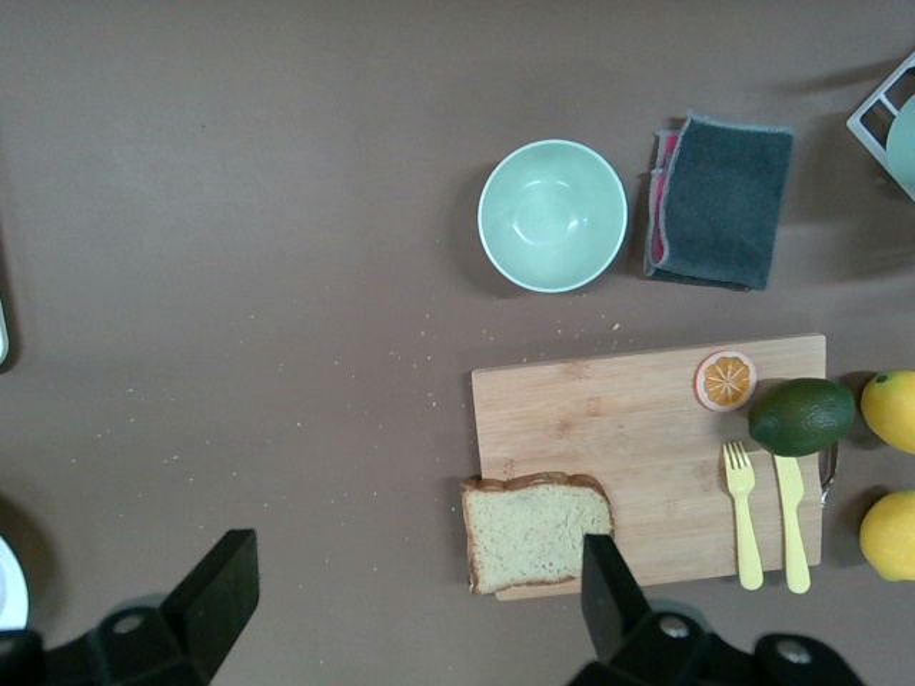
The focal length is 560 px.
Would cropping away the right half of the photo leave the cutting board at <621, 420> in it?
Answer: no
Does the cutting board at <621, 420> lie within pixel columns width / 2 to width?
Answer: yes
